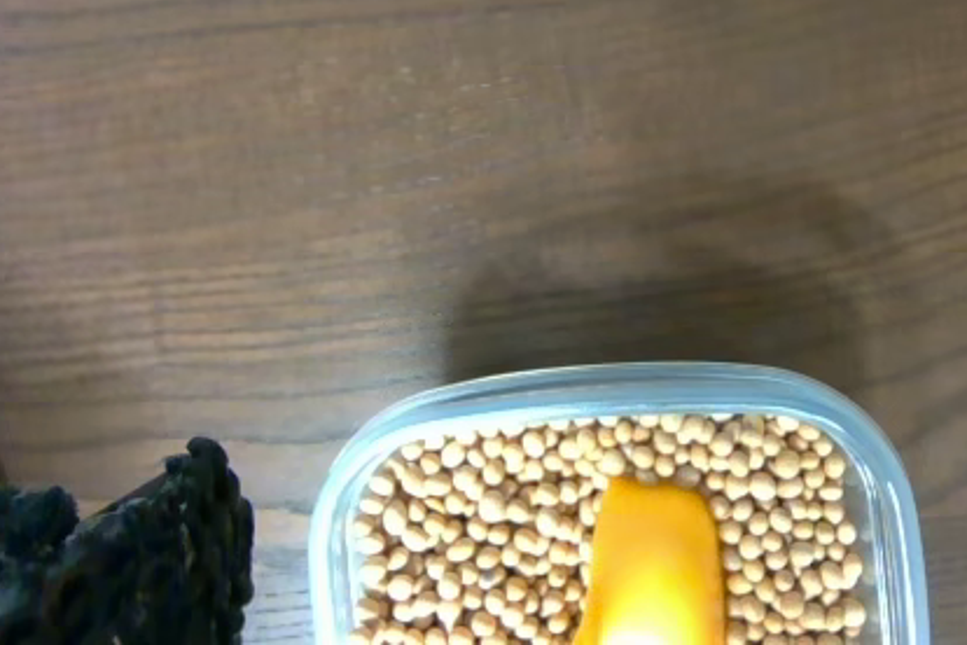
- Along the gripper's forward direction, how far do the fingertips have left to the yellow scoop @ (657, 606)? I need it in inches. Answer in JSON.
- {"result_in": 2.3}
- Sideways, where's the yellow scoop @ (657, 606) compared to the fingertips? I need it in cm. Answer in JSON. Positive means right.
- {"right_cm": 1.5}
